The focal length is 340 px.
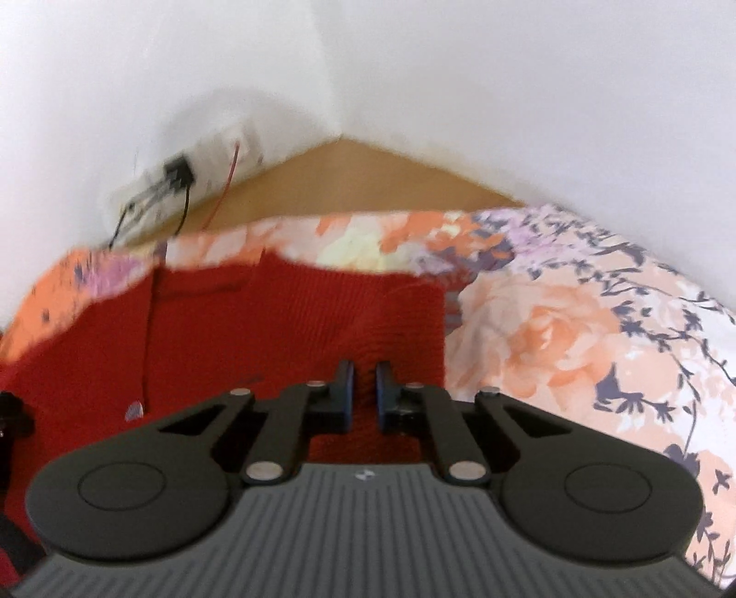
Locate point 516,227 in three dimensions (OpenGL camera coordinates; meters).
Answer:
(0.133, 0.053, -0.280)

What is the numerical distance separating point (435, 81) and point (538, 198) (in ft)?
0.56

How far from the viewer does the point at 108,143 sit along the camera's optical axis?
36.8 centimetres

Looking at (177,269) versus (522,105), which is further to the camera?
(177,269)

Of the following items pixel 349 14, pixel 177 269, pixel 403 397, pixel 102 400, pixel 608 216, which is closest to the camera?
pixel 403 397

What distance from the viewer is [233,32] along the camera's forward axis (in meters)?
0.38

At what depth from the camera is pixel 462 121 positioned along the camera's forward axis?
334mm

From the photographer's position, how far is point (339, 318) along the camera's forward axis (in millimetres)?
229

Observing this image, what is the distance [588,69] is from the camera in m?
0.18

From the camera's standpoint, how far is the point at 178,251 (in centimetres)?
34.9

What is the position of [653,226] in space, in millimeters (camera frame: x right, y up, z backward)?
(233, 50, -201)

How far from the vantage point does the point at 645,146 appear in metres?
0.18

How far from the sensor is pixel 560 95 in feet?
0.72

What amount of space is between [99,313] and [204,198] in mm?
266

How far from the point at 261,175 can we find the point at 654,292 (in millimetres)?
537

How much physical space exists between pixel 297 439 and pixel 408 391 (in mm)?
42

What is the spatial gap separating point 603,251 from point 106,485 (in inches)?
11.96

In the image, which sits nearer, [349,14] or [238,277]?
[238,277]

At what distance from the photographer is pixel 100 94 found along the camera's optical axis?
0.32 meters

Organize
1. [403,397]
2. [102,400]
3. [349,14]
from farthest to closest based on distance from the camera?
[349,14] > [102,400] > [403,397]

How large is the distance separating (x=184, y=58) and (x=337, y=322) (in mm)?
456

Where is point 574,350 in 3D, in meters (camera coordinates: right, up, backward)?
(0.123, -0.037, -0.173)

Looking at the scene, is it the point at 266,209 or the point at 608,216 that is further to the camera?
the point at 266,209
